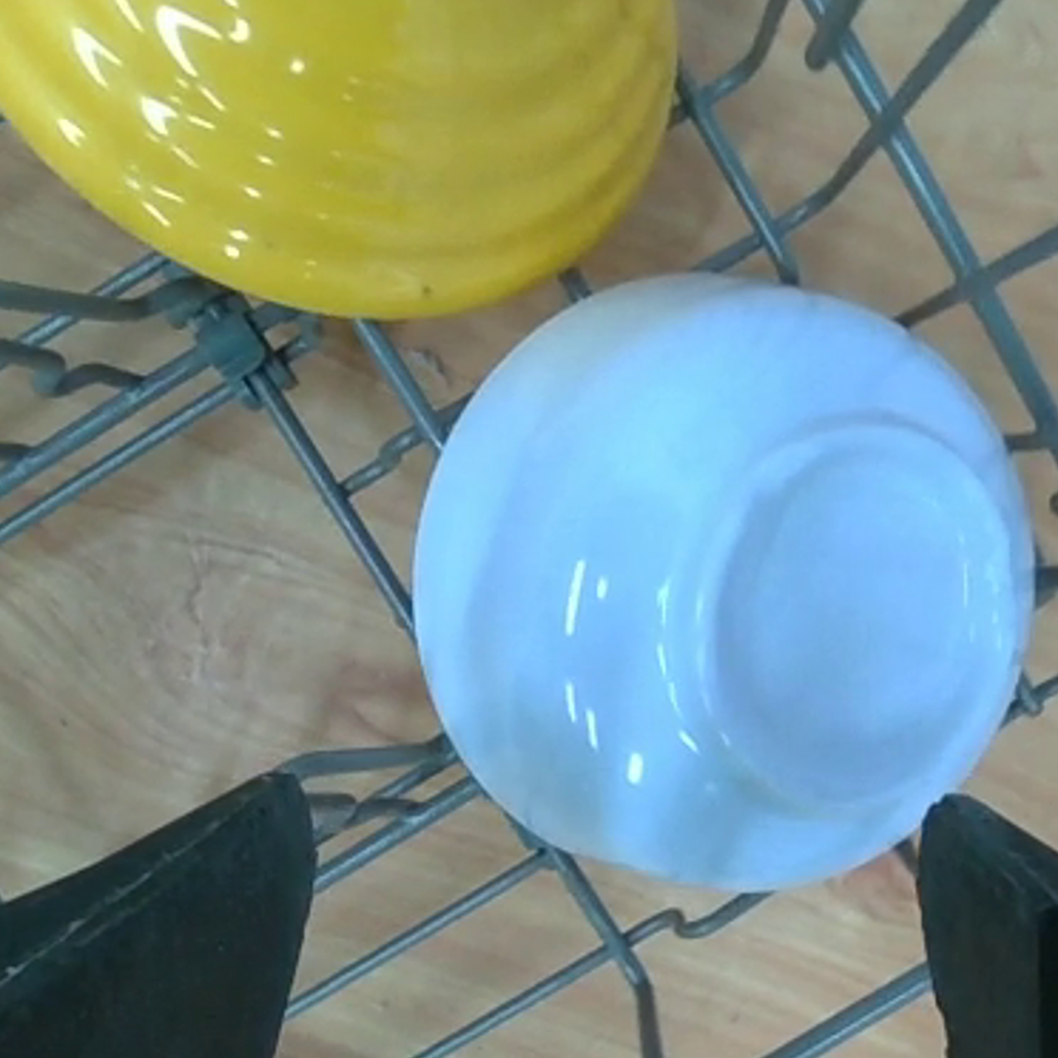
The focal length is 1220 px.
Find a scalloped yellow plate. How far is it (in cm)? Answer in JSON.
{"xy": [373, 146], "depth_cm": 18.0}
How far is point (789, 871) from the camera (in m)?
0.20
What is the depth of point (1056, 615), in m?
0.30
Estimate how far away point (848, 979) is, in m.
0.31
